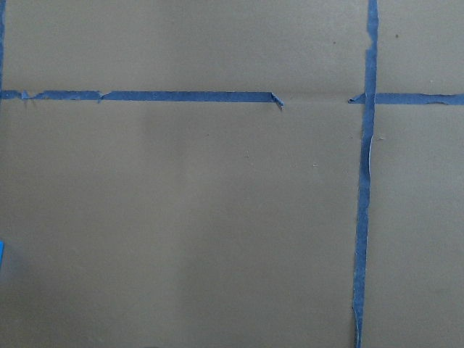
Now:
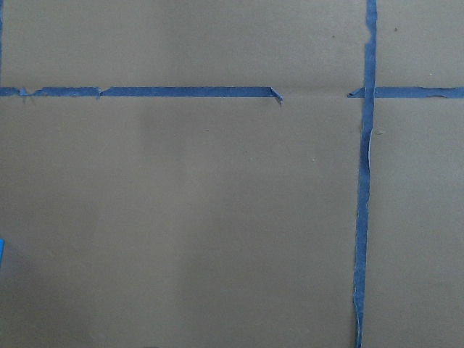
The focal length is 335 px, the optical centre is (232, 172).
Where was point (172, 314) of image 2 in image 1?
[171, 318]
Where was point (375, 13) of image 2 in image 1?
[376, 19]
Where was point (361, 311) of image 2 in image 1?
[360, 317]
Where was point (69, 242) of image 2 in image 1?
[69, 245]
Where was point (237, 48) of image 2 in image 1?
[238, 53]
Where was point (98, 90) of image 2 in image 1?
[100, 94]
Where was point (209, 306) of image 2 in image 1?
[209, 310]
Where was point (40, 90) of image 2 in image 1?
[42, 93]
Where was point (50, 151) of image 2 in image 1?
[51, 155]
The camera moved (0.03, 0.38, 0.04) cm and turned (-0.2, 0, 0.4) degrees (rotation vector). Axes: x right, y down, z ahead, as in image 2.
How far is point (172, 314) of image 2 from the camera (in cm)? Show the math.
In image 1: (171, 318)
Lens distortion: small
With the camera's turn undone = (171, 318) rotated by (0.2, 0, -0.4) degrees = (172, 317)
Shift in y = 317 - 314 = 3 px, too small to triangulate
Estimated depth ≈ 33.6 cm
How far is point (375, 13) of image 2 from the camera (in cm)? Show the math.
In image 1: (376, 19)
Lens distortion: small
With the camera's turn undone = (376, 19) rotated by (0.2, 0, -0.4) degrees = (375, 17)
Shift in y = 17 - 13 = 4 px, too small to triangulate
Estimated depth ≈ 30.8 cm
